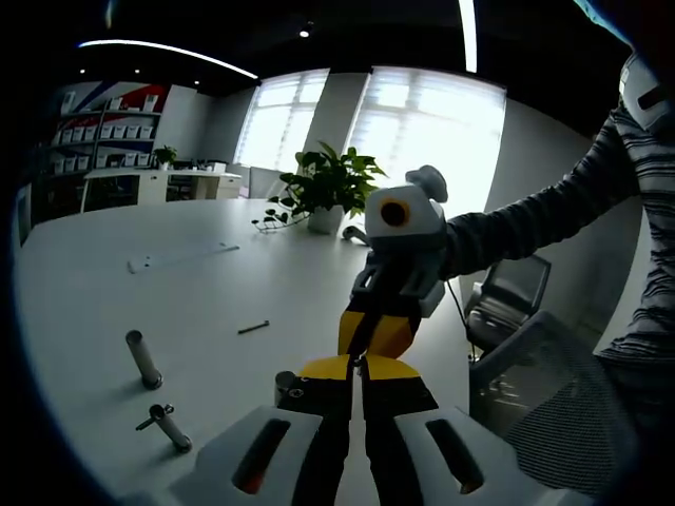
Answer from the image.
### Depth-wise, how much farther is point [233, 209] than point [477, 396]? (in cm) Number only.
62.3

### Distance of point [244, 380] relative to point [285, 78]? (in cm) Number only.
448.6

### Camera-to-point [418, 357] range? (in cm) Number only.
31.9

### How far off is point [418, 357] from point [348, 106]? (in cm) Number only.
303.1

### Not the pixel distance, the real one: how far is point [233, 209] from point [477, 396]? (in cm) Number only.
105.3

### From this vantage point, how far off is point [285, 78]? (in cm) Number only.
294.4

